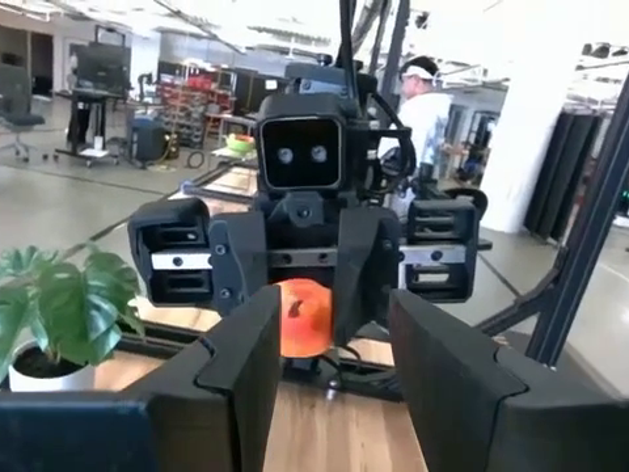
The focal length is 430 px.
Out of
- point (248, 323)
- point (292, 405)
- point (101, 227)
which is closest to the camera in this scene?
point (248, 323)

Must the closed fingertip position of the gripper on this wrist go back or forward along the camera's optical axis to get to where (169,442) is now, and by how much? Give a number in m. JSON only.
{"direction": "back", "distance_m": 0.073}

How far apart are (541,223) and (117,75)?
5.480 metres

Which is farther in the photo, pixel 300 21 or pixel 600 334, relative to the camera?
pixel 300 21

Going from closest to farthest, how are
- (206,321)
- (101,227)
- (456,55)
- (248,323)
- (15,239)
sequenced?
(248,323)
(206,321)
(15,239)
(101,227)
(456,55)

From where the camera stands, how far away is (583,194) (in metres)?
0.599

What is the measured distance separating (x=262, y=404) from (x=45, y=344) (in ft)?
1.393

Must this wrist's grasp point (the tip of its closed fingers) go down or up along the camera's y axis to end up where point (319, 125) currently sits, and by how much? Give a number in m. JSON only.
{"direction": "up", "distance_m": 0.079}

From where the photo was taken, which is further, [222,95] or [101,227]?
[222,95]

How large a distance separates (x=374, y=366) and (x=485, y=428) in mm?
696

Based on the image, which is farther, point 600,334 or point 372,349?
point 600,334

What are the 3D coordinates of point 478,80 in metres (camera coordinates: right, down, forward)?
(1.913, -1.810, 5.014)

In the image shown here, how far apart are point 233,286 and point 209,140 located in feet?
18.923

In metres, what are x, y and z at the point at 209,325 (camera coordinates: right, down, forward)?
(-0.199, 0.169, 0.788)

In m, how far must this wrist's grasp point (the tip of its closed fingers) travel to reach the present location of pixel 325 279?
0.125

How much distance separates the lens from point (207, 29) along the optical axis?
5.095m

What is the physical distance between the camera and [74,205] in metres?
3.943

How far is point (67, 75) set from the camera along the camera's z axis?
5.027 m

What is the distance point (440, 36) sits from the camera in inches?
192.29

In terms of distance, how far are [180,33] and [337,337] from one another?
585.2 centimetres

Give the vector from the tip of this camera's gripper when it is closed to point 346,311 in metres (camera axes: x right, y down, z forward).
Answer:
(0.007, 0.010, 0.061)

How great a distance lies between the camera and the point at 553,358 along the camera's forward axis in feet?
2.110

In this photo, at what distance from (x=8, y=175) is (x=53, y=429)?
5.583 m

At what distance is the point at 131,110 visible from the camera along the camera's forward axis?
535.7cm

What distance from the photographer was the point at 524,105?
4691 mm

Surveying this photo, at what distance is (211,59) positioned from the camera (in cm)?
530.7

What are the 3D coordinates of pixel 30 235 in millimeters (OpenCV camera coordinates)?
(-2180, -5, 3144)
